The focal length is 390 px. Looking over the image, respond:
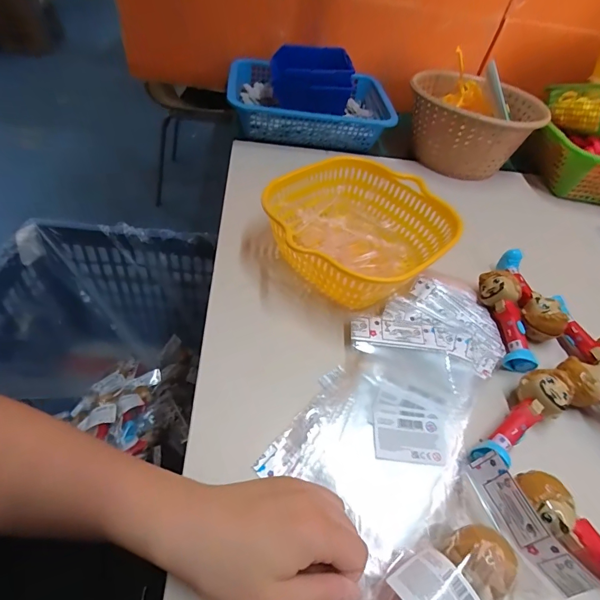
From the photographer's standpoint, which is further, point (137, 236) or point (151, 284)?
point (151, 284)

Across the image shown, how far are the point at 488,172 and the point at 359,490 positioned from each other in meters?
0.592

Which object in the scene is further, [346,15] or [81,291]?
[81,291]

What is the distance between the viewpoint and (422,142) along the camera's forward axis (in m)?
0.668

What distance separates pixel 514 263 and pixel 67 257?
1.005m

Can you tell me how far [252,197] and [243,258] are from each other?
11.2cm

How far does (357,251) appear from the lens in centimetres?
47.4

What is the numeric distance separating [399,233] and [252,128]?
0.323m

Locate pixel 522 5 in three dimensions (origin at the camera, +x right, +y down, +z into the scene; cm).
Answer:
(40.4, -53.5, 70.2)

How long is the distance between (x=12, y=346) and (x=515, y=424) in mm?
1025

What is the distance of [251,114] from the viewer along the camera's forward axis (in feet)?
2.078

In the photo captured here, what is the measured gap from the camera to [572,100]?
68.0 cm

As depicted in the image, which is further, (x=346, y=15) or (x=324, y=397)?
(x=346, y=15)

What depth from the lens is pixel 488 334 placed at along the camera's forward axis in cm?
43.5

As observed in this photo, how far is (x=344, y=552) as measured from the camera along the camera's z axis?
0.234 meters

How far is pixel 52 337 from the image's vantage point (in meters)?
0.961

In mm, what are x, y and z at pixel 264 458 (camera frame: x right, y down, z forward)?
(-29, 131, 319)

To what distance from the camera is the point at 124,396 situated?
833mm

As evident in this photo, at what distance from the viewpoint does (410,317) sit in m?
0.418

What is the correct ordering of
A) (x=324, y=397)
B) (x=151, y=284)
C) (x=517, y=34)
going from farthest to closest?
1. (x=151, y=284)
2. (x=517, y=34)
3. (x=324, y=397)

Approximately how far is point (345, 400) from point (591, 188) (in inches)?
23.80

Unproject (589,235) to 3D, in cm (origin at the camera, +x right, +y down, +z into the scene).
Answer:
(49.1, -11.0, 65.8)

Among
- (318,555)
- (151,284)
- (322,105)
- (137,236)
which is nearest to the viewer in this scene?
(318,555)
